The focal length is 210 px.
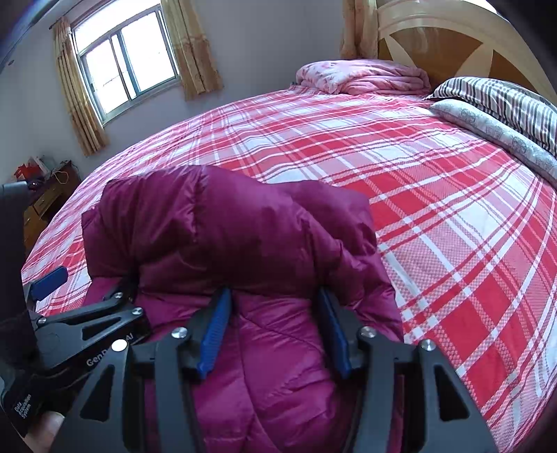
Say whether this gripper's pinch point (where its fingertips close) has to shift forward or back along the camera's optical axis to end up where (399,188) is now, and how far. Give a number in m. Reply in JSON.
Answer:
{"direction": "forward", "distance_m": 0.066}

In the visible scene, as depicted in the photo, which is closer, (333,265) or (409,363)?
(409,363)

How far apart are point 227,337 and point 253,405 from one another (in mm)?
38

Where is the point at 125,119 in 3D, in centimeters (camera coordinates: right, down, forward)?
(-142.6, -115.5, 147.6)

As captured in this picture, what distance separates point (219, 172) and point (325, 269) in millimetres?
74

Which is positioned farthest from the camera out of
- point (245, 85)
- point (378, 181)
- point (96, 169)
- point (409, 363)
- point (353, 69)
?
point (245, 85)

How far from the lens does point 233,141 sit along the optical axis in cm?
41.4

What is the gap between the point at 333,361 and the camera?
0.076 meters

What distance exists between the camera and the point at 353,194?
0.127 m

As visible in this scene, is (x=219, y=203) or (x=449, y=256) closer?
(x=219, y=203)

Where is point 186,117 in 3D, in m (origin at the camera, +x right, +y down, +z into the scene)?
(-0.794, -1.125, 1.657)

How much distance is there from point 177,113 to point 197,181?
206.7 cm

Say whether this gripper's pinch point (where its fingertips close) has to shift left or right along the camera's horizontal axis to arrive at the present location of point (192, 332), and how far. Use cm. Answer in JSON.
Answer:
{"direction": "left", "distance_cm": 3.2}

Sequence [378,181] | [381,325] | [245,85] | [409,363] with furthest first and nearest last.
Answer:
[245,85]
[378,181]
[381,325]
[409,363]

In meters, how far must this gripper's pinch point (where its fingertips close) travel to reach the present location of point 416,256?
0.110

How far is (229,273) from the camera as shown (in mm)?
107

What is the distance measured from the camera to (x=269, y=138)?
14.90 inches

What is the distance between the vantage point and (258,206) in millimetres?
101

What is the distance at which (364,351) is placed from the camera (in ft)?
0.214

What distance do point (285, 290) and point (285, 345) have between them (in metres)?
0.028

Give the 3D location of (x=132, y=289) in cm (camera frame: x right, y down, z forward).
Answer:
(-9.2, 3.4, 11.6)

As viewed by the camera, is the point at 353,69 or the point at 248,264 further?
the point at 353,69

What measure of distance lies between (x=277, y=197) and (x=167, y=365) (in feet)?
0.293

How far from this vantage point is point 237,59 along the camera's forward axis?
1391mm

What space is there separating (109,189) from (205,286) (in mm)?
94

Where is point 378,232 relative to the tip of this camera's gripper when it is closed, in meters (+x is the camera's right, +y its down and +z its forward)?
(0.088, -0.041, 0.033)

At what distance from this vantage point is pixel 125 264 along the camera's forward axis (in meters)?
0.123
